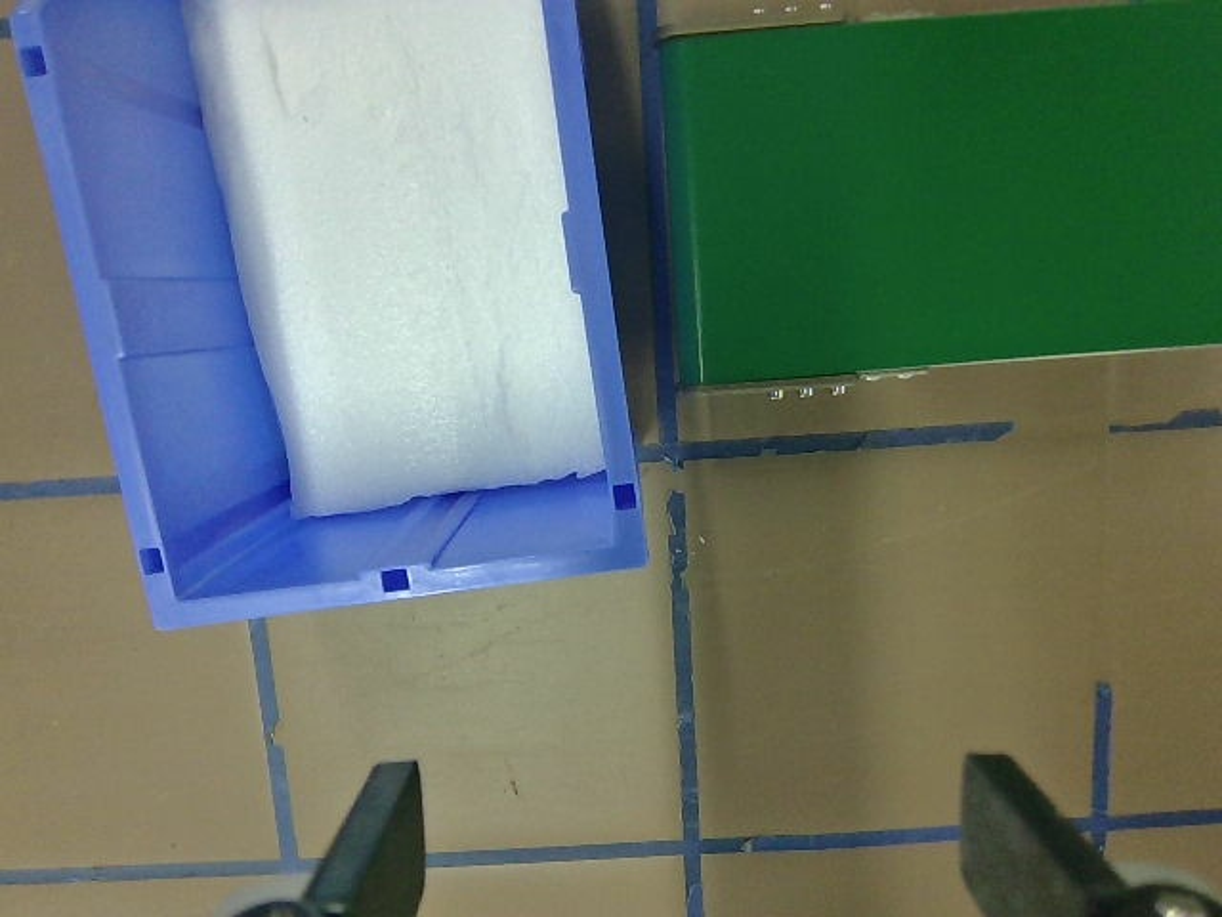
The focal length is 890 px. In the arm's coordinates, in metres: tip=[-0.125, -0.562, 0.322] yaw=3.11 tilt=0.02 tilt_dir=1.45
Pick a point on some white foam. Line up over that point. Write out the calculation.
White foam: pixel (384, 138)
Going straight down, the gripper lands at: (652, 540)
Offset right in the picture ≈ -0.123 m
Offset up in the picture ≈ 0.176 m
Picture right, in the arm's axes = (cos(yaw), sin(yaw)) = (cos(3.11), sin(3.11)) = (-1.000, 0.032)
Picture up, in the arm's axes = (-sin(yaw), cos(yaw)) = (-0.032, -1.000)
Move = offset right · picture right + offset up · picture up = -0.123 · (-1.000, 0.032) + 0.176 · (-0.032, -1.000) = (0.117, -0.180) m
Goal = tip + move = (-0.125, -0.562) + (0.117, -0.180) = (-0.008, -0.742) m
Distance to move = √(0.117² + (-0.180)²) = 0.215 m
Lined up to begin with (within 0.02 m)? 0.215 ≥ 0.02, so no
